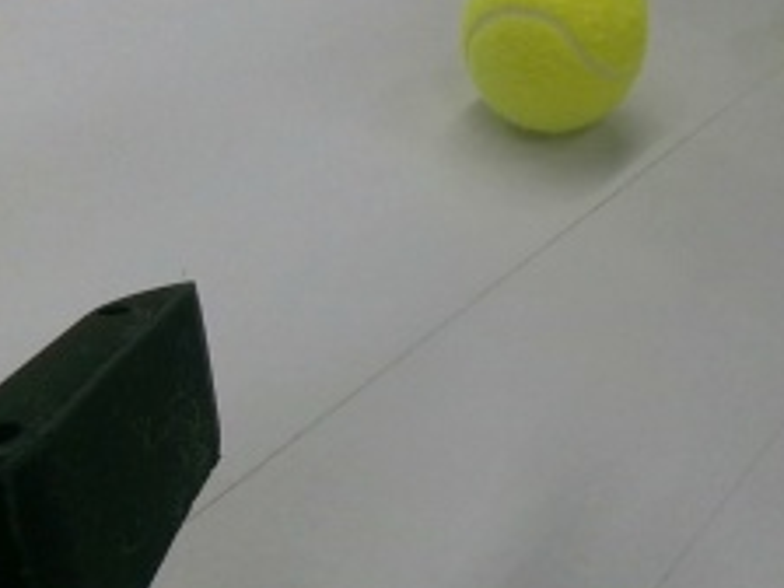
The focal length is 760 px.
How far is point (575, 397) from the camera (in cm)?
20.8
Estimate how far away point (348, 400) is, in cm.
20.4
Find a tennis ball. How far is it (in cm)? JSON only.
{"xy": [554, 19], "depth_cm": 24.1}
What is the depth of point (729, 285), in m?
0.241
